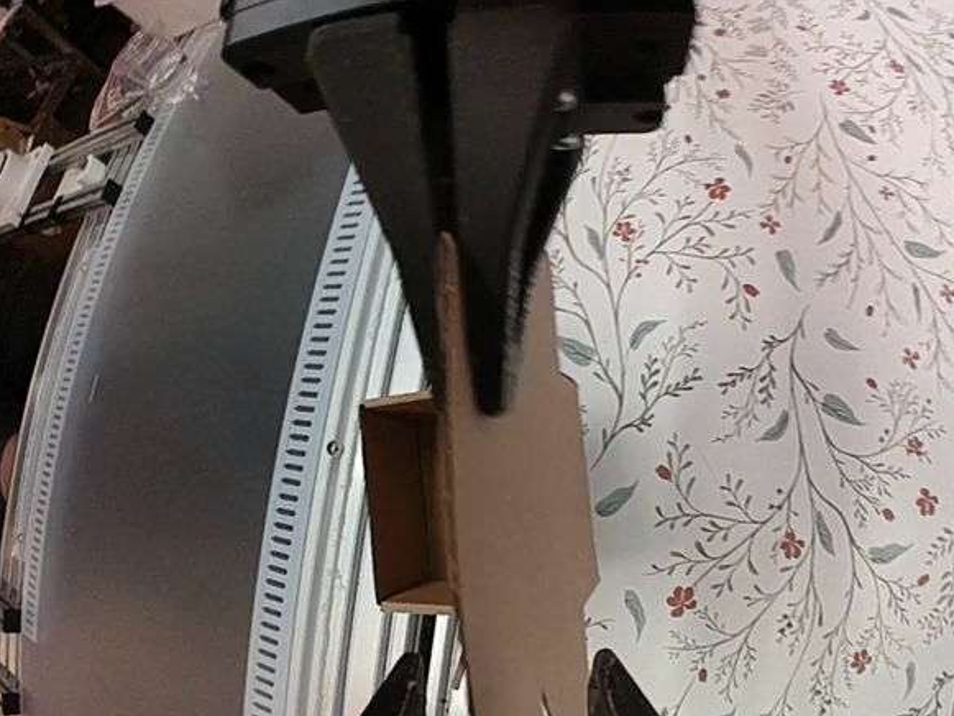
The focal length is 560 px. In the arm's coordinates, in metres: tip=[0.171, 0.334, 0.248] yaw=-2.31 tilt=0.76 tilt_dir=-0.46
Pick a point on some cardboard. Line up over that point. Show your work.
Cardboard: at (481, 518)
Spot straight below the gripper: (507, 675)
Offset right in the image ≈ -0.004 m
Offset up in the image ≈ 0.030 m
Image right, in the arm's axes = (cos(yaw), sin(yaw)) = (cos(-2.31), sin(-2.31)) = (-0.674, -0.739)
Image up, in the arm's axes = (-sin(yaw), cos(yaw)) = (0.739, -0.674)
Move = offset right × image right + offset up × image up = -0.004 × (-0.674, -0.739) + 0.030 × (0.739, -0.674) = (0.025, -0.017) m
New position = tip + move = (0.171, 0.334) + (0.025, -0.017) = (0.196, 0.317) m
Length of the move = √(0.025² + (-0.017)²) = 0.030 m
Lined up before moving (within 0.02 m)? 0.030 ≥ 0.02, so no
